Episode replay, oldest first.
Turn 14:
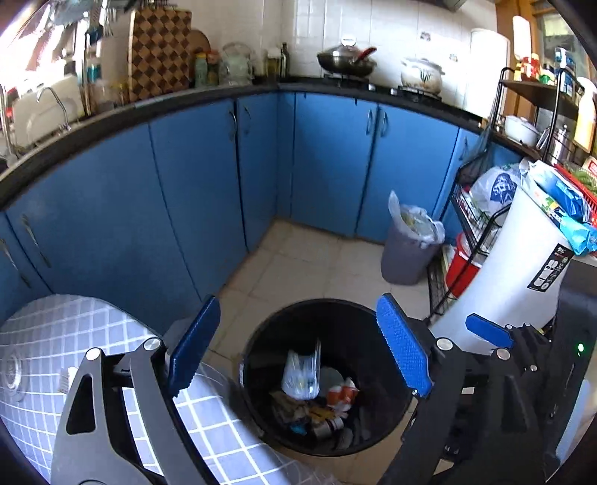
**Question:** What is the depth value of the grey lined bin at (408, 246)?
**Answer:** 88.6 cm.

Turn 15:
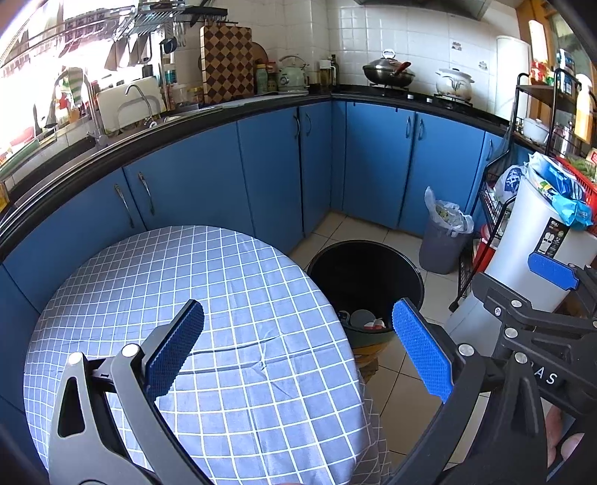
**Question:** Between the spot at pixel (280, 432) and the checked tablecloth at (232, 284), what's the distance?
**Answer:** 20.6 cm.

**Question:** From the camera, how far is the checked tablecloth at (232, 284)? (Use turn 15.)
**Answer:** 30.9 cm.

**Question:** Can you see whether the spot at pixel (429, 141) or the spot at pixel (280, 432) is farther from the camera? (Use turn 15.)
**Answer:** The spot at pixel (429, 141).

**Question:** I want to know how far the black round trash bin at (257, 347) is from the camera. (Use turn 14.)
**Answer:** 27.7 cm.

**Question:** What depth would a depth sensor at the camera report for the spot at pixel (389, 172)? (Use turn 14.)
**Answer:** 97.6 cm.

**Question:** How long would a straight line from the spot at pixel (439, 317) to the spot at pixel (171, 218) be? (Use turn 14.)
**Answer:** 101.1 cm.

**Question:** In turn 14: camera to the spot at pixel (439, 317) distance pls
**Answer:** 76.6 cm.

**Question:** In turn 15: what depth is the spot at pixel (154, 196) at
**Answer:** 48.4 cm.

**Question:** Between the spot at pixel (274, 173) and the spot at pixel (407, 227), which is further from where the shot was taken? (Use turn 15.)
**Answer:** The spot at pixel (407, 227).

